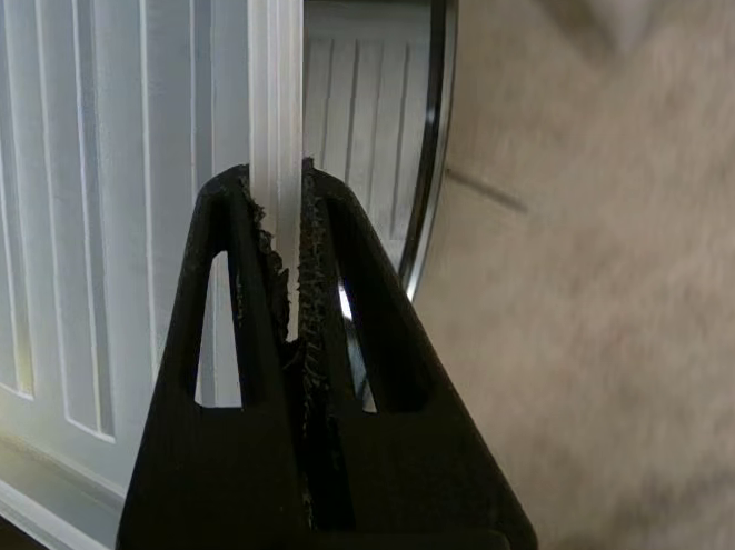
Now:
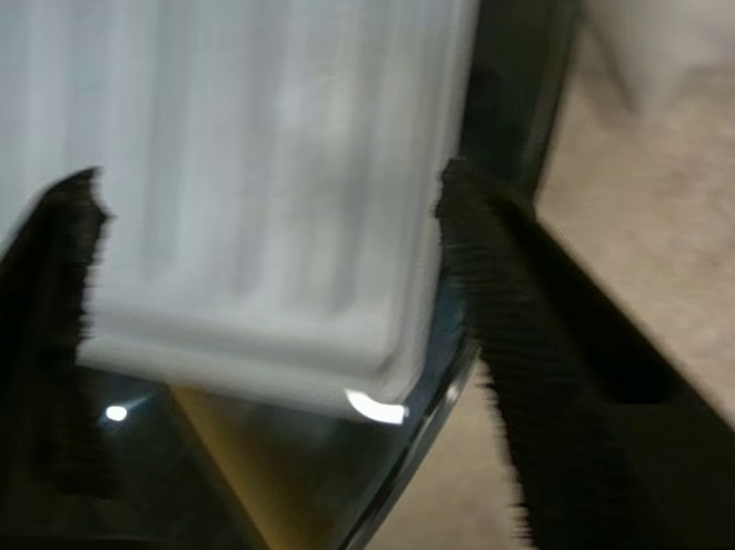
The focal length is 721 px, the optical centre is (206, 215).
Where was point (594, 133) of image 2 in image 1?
[586, 74]
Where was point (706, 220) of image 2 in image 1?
[707, 133]
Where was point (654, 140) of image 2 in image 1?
[642, 70]
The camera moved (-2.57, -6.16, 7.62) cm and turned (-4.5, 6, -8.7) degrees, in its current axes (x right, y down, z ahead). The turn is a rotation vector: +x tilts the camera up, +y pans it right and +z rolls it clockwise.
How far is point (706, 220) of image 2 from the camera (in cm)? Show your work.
In image 1: (707, 133)
Lens distortion: too large to triangulate
Estimated depth: about 56.0 cm
